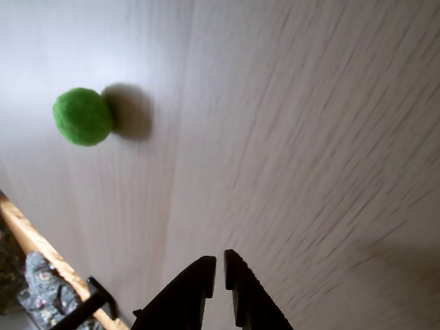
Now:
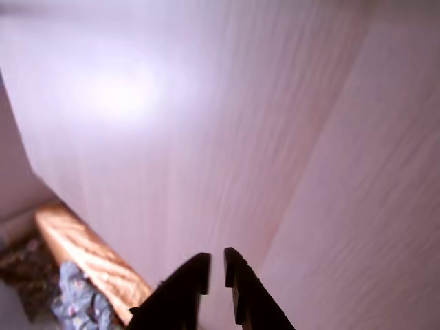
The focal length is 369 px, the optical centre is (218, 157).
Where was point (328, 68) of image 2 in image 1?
out of view
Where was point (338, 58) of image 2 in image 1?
out of view
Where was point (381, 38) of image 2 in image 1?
out of view
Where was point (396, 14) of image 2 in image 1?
out of view
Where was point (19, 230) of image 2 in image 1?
out of view
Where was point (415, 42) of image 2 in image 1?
out of view
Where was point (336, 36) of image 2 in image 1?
out of view
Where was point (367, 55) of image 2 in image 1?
out of view
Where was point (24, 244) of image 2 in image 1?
out of view
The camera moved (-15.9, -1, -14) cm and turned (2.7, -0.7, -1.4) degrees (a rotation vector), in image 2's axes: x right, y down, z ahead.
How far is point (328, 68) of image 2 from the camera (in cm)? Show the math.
Same point in image 1: out of view, so can't triangulate
Estimated depth ≈ 35.2 cm
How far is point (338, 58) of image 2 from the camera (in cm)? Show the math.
Same point in image 1: out of view, so can't triangulate
Estimated depth ≈ 34.0 cm
